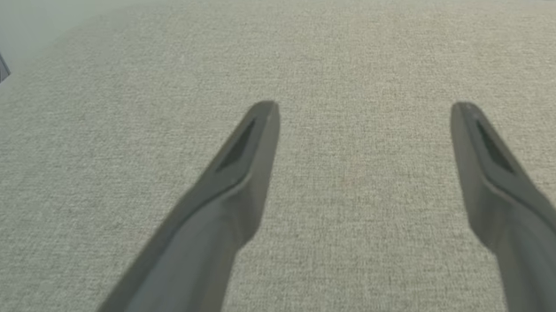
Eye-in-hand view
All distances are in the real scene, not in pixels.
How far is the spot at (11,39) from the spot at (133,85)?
about 68.4 cm
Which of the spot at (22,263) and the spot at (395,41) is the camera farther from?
the spot at (395,41)
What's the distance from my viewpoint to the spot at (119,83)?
about 33.4 cm
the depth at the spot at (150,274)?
about 7.1 cm
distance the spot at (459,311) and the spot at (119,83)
about 27.2 cm
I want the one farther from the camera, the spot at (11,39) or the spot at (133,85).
the spot at (11,39)
